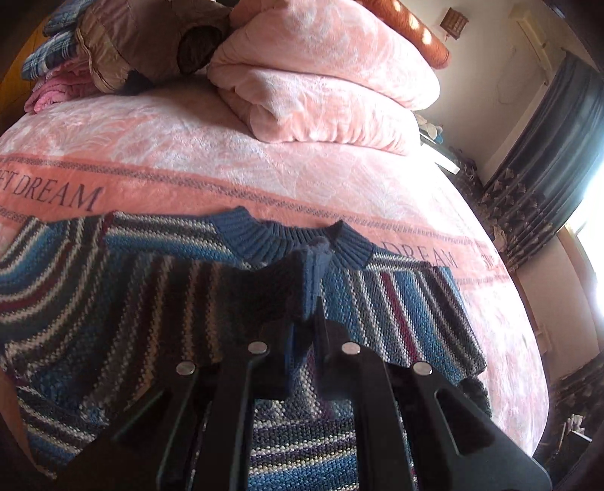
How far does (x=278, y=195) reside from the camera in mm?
307

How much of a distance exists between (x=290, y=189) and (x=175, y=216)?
17.2cm

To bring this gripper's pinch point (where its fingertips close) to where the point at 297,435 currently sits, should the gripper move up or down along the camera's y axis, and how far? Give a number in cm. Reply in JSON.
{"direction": "down", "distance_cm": 10.5}

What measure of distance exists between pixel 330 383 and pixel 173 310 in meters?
0.135

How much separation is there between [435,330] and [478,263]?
35.2cm

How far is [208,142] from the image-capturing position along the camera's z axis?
0.328 meters

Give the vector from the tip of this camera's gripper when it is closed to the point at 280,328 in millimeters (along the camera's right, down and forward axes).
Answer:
(-9, -1, -36)

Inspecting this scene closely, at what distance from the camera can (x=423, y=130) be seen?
4.828 feet

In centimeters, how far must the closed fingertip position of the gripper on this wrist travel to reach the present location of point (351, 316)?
10.0

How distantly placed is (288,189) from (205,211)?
13.0 cm

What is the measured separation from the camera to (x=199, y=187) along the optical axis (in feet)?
0.846

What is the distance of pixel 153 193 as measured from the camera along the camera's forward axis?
0.225 metres

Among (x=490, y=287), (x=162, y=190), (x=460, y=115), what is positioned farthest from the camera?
(x=460, y=115)

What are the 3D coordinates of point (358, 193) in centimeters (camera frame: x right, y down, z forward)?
(9.6, -9.7, 39.7)

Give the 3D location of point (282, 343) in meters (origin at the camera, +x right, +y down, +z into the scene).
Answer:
(-0.008, 0.036, 0.083)

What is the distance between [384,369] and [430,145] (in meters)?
1.721

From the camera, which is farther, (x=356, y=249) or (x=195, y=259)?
(x=356, y=249)

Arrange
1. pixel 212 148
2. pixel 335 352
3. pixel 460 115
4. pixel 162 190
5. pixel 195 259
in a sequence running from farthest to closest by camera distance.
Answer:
pixel 460 115 > pixel 212 148 > pixel 162 190 > pixel 195 259 > pixel 335 352

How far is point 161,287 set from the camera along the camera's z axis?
6.28 inches

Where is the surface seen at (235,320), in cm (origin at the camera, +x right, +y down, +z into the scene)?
(-5.2, 5.5, 16.8)

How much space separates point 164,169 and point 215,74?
0.361 meters

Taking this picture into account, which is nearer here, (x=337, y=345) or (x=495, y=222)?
(x=337, y=345)

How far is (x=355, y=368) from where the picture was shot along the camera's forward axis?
7.3cm

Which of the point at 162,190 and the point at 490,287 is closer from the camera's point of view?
the point at 162,190

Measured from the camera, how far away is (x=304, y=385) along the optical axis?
0.514 feet

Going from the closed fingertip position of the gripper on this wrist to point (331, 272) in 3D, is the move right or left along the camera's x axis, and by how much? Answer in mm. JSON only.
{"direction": "right", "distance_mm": 28}

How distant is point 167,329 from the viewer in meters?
0.143
